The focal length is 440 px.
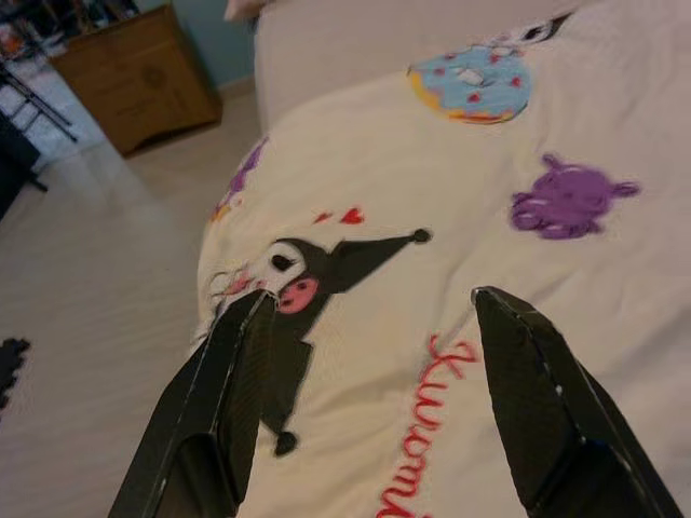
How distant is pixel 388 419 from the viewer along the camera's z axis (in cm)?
31.6

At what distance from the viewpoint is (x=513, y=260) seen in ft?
1.114

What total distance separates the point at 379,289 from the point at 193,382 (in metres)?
0.304

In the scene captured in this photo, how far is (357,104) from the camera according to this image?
0.536 m

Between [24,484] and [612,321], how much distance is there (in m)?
1.068

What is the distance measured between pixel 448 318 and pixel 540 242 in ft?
0.321

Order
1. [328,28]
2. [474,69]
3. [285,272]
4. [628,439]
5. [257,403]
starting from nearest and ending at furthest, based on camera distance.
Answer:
[628,439]
[257,403]
[285,272]
[474,69]
[328,28]

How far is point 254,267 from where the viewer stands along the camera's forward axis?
45.1 cm

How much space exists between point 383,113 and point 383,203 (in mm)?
141

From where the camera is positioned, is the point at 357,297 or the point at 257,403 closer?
the point at 257,403

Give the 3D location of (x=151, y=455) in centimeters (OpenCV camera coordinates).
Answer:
(-2.9, 2.9, 6.4)

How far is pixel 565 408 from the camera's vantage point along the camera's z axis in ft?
0.238

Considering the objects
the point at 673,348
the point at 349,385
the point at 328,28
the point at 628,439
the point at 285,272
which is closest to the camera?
the point at 628,439

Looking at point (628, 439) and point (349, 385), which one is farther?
point (349, 385)

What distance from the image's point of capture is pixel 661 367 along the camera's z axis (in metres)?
0.267

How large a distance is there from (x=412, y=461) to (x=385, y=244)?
182mm

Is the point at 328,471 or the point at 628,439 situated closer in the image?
the point at 628,439

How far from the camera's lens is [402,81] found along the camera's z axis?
1.774 ft

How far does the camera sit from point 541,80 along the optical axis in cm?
49.1

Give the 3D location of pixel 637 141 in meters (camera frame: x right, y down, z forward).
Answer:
(0.275, -0.112, 0.423)

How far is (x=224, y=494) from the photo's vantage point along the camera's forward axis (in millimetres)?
75

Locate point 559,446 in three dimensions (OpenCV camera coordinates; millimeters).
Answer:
(34, 31, 73)

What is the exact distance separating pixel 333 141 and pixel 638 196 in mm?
308
